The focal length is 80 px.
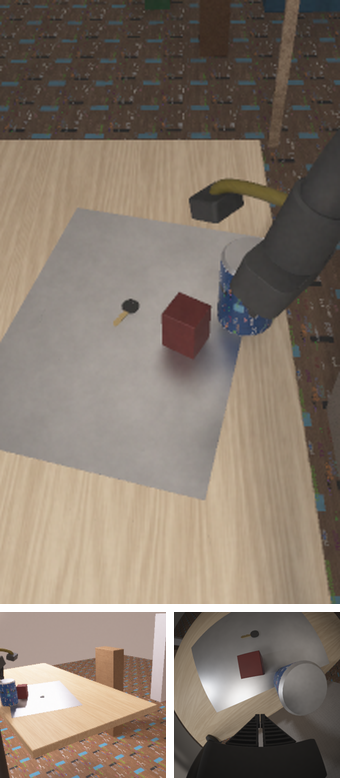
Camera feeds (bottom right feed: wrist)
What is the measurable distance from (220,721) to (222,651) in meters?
0.242

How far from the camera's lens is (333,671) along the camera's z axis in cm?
83.5

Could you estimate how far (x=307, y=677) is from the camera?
0.073 meters

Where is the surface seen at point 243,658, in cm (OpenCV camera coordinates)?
(-2.4, -6.5, 12.2)

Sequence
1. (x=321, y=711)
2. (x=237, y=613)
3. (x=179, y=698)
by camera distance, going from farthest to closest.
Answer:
(x=321, y=711), (x=179, y=698), (x=237, y=613)

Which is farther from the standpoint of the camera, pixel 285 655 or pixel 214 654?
pixel 214 654

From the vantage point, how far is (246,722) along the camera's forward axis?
239 mm

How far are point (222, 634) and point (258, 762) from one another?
11.27 inches

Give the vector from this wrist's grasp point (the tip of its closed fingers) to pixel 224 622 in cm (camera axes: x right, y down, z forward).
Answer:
(-11.1, -26.5, 3.6)

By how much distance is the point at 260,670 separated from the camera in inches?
4.91

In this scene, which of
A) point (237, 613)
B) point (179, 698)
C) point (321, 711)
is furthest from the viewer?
point (321, 711)

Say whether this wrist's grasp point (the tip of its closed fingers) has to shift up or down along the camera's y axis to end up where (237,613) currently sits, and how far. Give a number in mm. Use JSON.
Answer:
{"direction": "up", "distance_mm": 292}

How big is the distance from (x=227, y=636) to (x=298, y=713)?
0.255 m

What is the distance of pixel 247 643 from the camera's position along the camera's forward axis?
0.167 m

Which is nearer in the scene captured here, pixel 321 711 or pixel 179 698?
pixel 179 698

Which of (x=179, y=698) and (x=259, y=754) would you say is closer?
(x=259, y=754)

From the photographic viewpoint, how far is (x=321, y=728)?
27.9cm

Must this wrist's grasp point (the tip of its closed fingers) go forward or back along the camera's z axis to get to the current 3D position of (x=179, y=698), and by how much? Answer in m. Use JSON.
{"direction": "forward", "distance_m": 0.173}

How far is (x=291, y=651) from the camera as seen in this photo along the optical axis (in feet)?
0.513

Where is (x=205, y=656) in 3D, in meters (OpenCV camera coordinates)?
(-0.177, -0.131, 0.193)

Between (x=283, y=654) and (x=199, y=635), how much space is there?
1.063 ft

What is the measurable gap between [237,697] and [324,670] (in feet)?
0.889

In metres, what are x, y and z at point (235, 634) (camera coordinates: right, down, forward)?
(-0.063, -0.172, 0.162)

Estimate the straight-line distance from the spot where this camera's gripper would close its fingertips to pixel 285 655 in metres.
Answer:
0.154

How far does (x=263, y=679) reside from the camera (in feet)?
0.624

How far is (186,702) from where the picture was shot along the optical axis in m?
0.276

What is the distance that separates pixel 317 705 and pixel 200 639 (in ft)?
1.255
